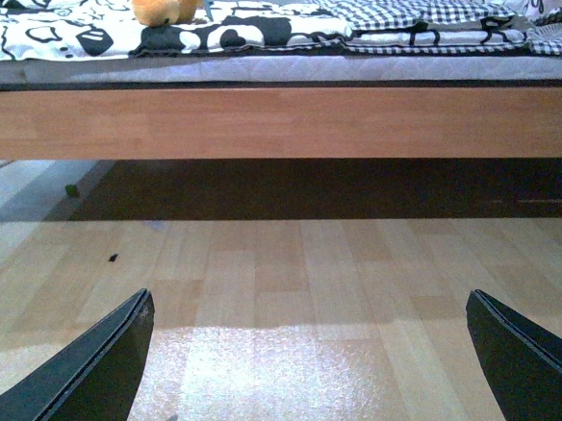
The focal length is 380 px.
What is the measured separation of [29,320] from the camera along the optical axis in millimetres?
802

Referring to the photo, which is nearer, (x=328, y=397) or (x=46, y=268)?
(x=328, y=397)

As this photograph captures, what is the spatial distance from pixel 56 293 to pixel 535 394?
1003 millimetres

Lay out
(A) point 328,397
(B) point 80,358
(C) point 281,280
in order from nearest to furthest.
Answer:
1. (B) point 80,358
2. (A) point 328,397
3. (C) point 281,280

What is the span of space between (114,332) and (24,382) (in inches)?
0.71

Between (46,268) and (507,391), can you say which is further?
(46,268)

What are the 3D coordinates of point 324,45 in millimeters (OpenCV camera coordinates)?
(100, -378, 883)

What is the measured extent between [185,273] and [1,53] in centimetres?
63.5

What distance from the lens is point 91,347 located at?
3.01 inches

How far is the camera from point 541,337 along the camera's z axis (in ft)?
0.27

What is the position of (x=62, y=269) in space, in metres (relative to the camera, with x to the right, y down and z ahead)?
(-0.553, 0.149, 0.950)

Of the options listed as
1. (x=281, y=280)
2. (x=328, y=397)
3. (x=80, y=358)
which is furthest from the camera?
(x=281, y=280)

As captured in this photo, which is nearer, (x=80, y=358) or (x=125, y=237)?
(x=80, y=358)

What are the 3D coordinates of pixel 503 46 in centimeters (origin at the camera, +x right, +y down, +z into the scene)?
(51.0, -37.6, 88.3)

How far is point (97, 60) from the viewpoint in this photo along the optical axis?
0.85 metres

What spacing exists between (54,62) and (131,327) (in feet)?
3.21

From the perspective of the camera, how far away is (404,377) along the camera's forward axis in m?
0.69

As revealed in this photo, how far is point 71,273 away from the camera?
0.94 m

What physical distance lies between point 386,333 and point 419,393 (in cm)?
15.1

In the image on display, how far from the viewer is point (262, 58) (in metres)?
0.86

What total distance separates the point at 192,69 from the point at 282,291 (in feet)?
1.81

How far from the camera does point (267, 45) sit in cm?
86.6

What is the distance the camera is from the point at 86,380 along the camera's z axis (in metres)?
0.07
